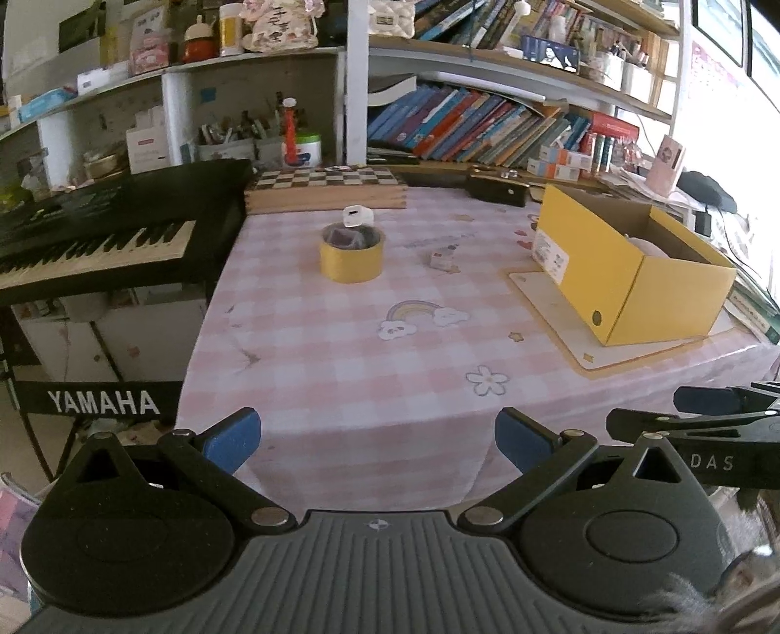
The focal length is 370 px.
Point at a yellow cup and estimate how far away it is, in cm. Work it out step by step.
Pixel: (340, 265)
Opposite edges: (320, 251), (382, 256)
Size in the image = √((382 - 320)² + (256 - 251)²) = 62 px
True size ≈ 7.4 cm
Depth = focal length × true size / size in the image = 370 × 7.4 / 62 = 44.2 cm
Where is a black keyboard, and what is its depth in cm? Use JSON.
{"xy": [166, 225], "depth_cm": 52.6}
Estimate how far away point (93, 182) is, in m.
0.636
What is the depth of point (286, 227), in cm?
55.8
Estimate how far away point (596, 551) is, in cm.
4.4
